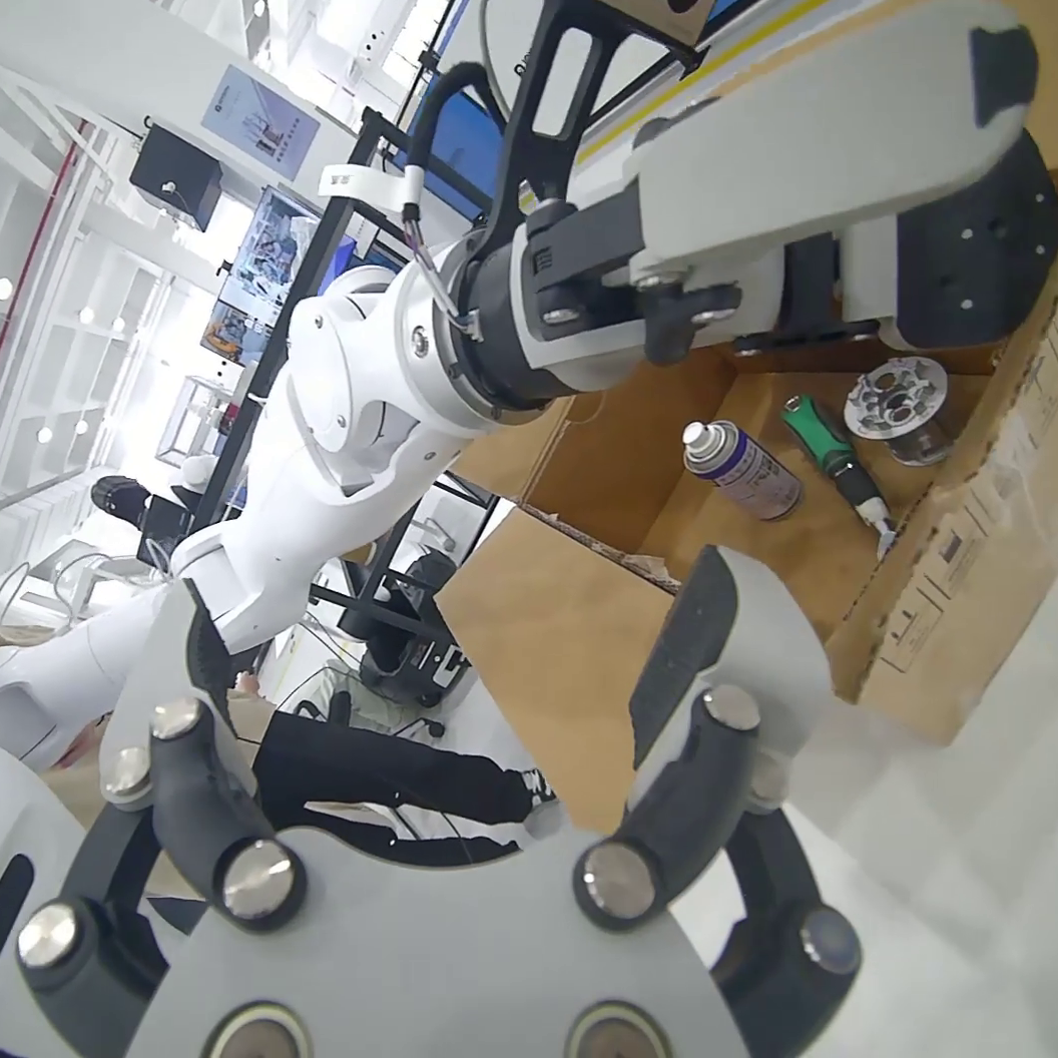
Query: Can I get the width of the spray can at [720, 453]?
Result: 4.3 cm
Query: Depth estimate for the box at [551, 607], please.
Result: 33.3 cm
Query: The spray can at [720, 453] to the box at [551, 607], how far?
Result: 17.1 cm
